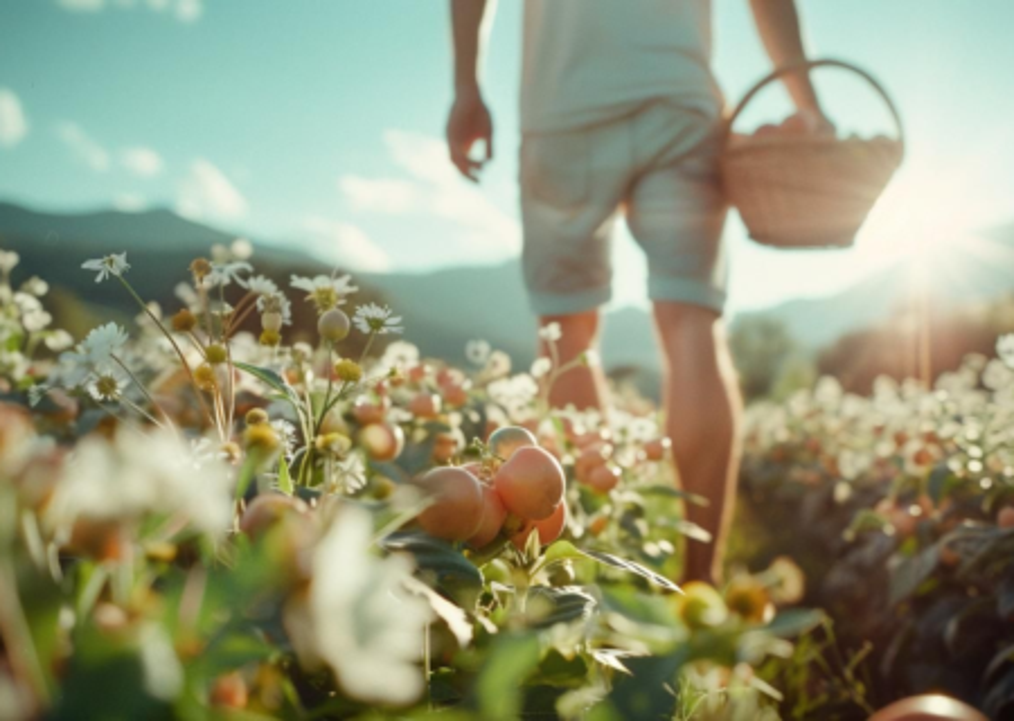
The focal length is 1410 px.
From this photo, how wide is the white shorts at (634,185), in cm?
36.3 cm
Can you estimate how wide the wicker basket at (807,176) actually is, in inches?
12.3 in
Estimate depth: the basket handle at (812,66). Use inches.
94.0 in
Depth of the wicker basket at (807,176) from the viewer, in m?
2.413 m
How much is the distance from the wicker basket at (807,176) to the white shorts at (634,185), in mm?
301 mm
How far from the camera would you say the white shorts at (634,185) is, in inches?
98.3 in
